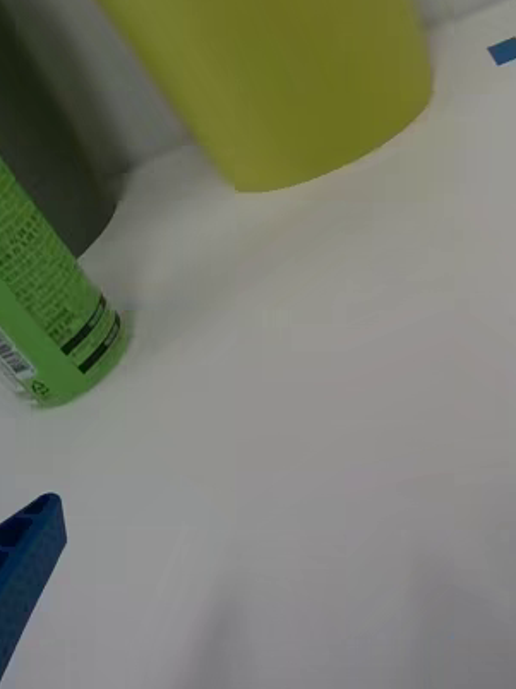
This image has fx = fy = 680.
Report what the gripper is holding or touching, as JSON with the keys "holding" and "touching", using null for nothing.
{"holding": null, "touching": null}
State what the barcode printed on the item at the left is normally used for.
Scanning to identify the product
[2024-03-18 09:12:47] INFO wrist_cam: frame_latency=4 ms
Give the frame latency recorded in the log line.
The recorded frame latency is 4 ms.
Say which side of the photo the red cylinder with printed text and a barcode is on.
Left side, but it's green, not red.
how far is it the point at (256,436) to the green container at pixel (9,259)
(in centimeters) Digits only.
13.2
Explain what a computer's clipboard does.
It temporarily stores copied or cut data so that it can be pasted elsewhere.
